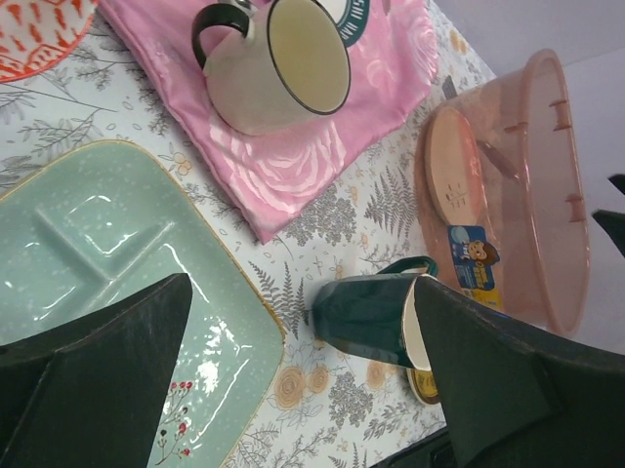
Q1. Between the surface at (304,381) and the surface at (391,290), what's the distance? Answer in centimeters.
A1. 13.3 centimeters

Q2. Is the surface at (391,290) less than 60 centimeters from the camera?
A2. Yes

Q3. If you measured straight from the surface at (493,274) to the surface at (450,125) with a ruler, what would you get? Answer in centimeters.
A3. 21.2 centimeters

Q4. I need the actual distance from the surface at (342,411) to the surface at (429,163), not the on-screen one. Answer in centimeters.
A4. 36.1 centimeters

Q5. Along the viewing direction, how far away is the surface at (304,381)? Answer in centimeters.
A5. 37.7 centimeters

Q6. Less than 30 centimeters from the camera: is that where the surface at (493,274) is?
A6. No

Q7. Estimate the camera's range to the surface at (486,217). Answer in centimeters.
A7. 47.3 centimeters

